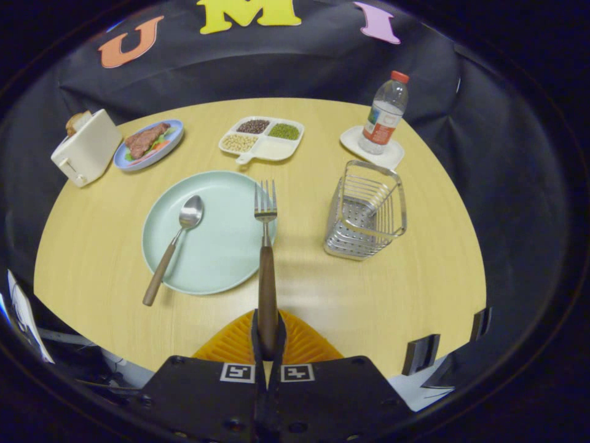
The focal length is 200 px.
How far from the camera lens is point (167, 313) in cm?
20.2

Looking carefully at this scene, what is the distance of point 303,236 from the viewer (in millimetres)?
282

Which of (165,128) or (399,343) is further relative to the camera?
(165,128)

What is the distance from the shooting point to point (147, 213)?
282mm

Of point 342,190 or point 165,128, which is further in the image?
point 165,128

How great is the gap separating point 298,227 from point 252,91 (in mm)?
639

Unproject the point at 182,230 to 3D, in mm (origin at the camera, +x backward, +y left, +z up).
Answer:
(-257, 164, -14)

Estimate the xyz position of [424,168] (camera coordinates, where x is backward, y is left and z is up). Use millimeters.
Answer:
(-390, -322, 147)

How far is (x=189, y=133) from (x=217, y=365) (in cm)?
53.8

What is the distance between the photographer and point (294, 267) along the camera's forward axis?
0.26 meters

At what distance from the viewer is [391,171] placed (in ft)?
0.70

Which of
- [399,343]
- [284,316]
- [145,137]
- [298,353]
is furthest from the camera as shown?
[145,137]

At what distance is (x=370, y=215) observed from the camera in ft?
0.96

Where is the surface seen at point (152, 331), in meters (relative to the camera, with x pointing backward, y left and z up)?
(-0.180, 0.198, -0.182)

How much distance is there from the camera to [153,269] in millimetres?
212

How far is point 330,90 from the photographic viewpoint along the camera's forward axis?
0.57 m

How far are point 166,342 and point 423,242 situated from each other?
0.43 metres

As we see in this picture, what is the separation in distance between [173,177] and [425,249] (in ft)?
1.59

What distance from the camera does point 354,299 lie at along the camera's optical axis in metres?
0.23

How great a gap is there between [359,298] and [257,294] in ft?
0.44

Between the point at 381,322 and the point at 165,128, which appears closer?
the point at 381,322

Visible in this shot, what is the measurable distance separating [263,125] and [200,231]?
313 mm

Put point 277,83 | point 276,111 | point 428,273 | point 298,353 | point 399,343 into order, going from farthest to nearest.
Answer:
point 277,83
point 276,111
point 428,273
point 399,343
point 298,353
